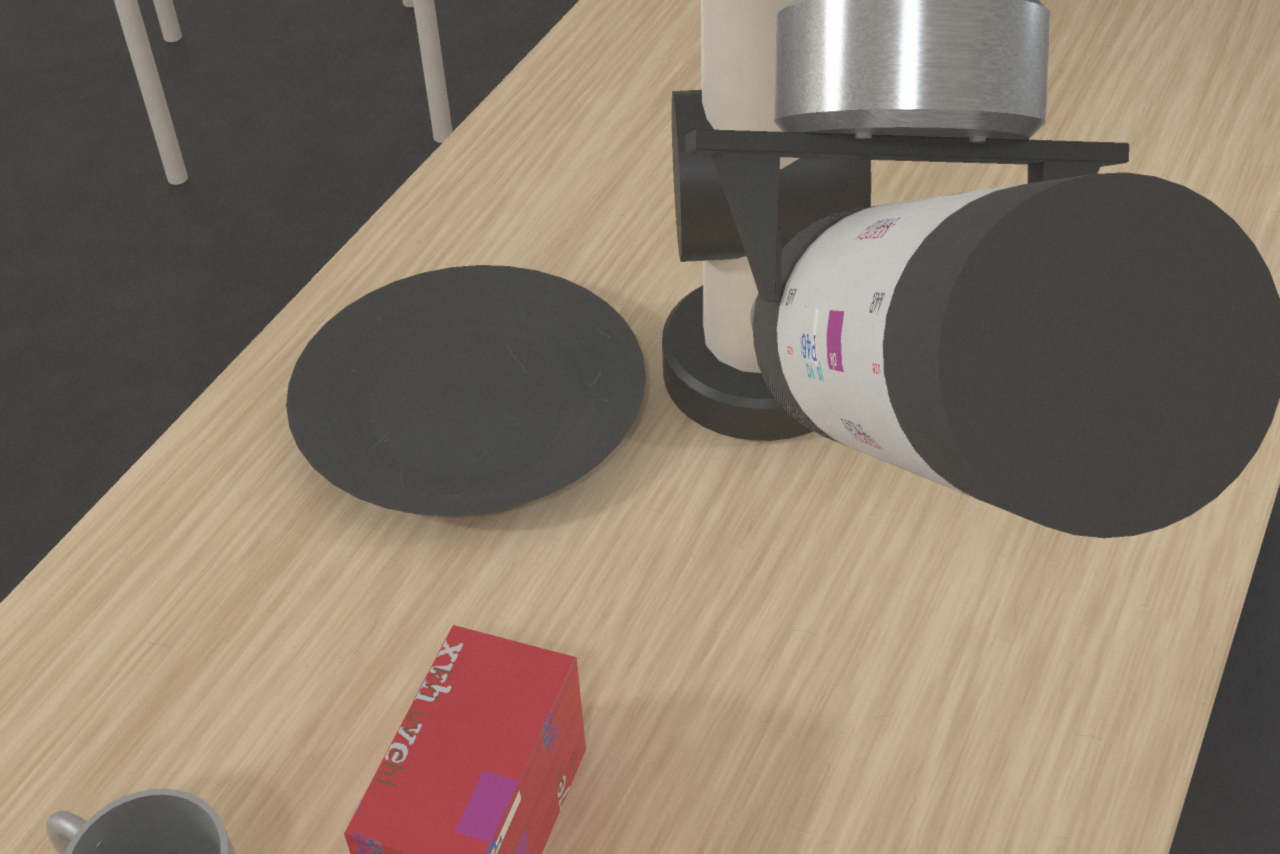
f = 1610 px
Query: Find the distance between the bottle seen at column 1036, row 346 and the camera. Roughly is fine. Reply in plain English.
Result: The camera is 33 cm from the bottle seen at column 1036, row 346.
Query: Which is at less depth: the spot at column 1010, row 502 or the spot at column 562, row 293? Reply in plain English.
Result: It's the spot at column 1010, row 502.
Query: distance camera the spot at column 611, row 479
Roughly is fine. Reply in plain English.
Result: Close to 94 cm.
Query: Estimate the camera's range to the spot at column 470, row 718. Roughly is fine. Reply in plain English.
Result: About 74 cm.
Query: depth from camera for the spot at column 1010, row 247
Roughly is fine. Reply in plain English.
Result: That's 33 cm.
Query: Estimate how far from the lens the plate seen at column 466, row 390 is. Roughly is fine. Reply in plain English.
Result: I'd say 99 cm.
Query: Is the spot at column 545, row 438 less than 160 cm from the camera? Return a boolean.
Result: True
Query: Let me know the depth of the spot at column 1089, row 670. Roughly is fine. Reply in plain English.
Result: Somewhere near 84 cm.
